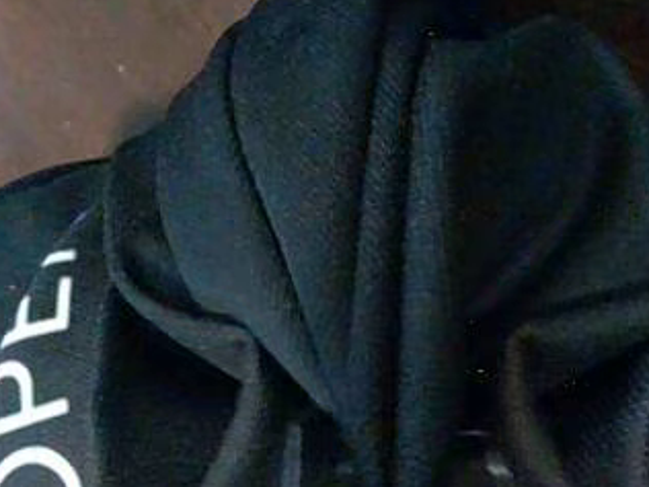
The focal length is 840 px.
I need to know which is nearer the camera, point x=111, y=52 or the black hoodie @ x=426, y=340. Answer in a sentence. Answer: Weighing point x=111, y=52 against the black hoodie @ x=426, y=340 for camera distance, the nearer is the black hoodie @ x=426, y=340.
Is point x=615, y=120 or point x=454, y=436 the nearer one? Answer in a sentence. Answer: Comparing point x=615, y=120 with point x=454, y=436, the nearer to the camera is point x=454, y=436.
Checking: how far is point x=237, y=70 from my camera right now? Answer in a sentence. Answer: Point x=237, y=70 lies at roughly 0.111 m from the camera.
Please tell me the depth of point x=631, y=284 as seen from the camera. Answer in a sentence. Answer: Judging by eye, point x=631, y=284 is 0.104 m from the camera.
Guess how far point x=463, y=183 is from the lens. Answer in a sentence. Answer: Judging by eye, point x=463, y=183 is 0.098 m from the camera.
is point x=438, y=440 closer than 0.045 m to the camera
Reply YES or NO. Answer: NO.
